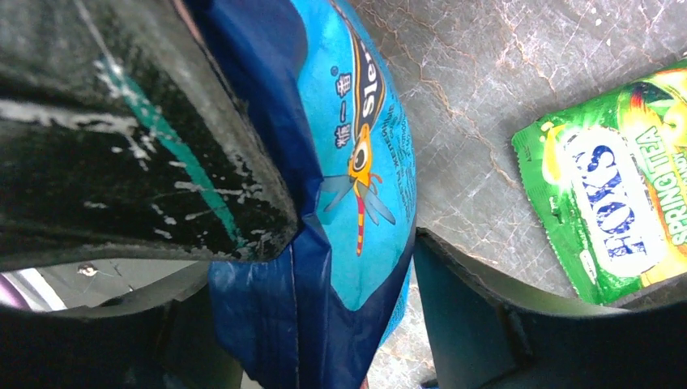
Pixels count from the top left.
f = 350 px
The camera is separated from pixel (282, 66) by 5.0 cm.
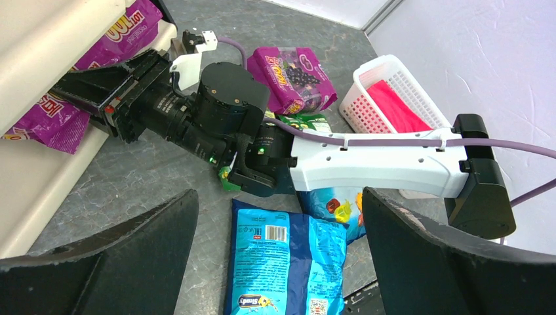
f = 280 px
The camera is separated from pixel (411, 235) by 9.1 cm.
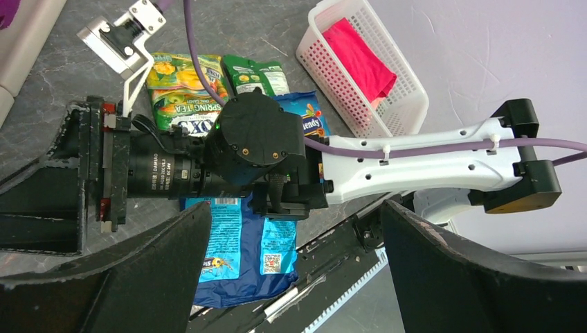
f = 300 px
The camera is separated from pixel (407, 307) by 11.2 cm.
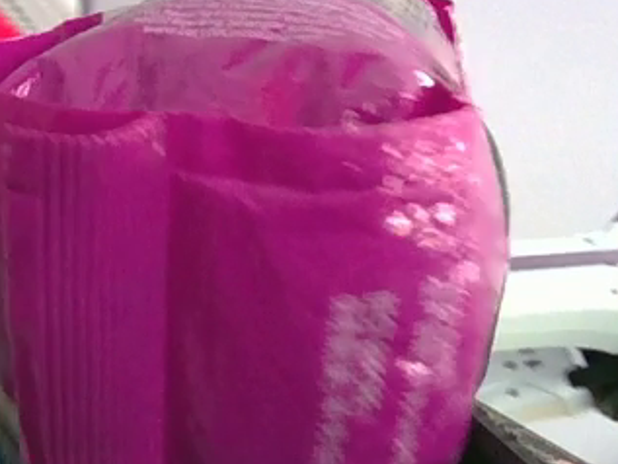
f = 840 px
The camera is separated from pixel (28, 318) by 10.3 cm.
